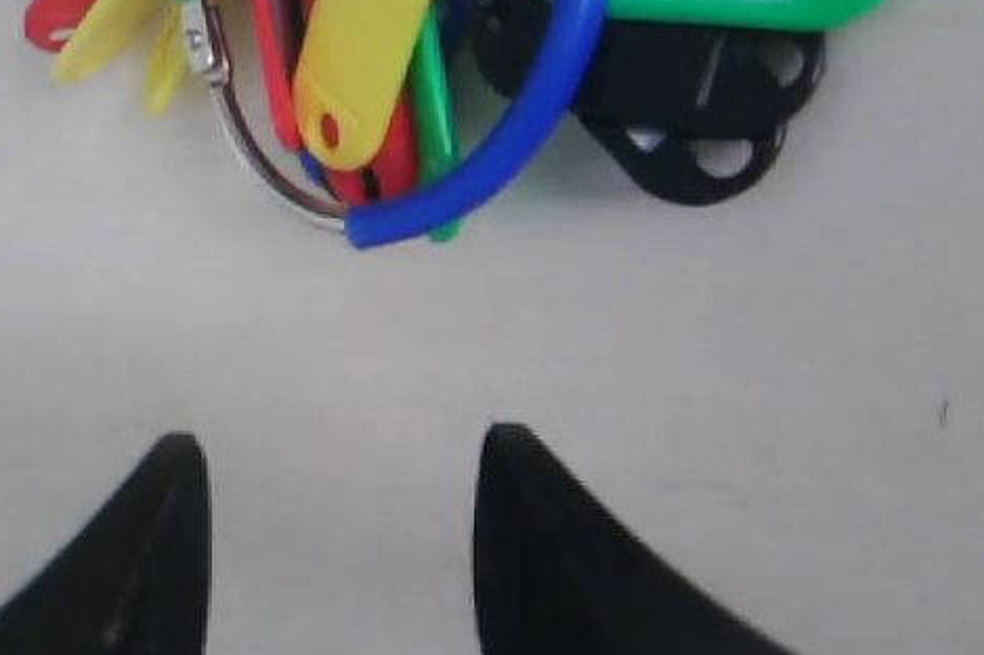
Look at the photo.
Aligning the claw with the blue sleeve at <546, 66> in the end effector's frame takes 2.8 centimetres to the right and 4.5 centimetres up.
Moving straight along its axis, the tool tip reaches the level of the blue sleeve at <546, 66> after 3.4 centimetres.
